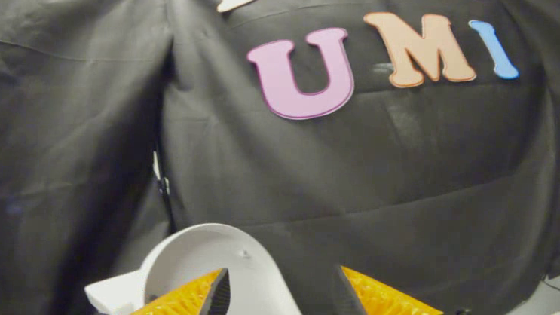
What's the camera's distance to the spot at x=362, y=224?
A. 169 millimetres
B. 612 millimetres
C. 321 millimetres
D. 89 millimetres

B.

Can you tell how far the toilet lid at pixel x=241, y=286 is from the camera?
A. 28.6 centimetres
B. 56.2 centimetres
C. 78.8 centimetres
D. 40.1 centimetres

D.

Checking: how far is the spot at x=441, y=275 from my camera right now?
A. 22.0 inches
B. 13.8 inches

A.

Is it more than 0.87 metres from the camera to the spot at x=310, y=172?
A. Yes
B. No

B.

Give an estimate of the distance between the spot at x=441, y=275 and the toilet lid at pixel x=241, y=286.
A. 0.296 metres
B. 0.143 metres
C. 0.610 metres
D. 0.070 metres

C.

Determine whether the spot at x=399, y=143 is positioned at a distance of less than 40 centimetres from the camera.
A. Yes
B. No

B.

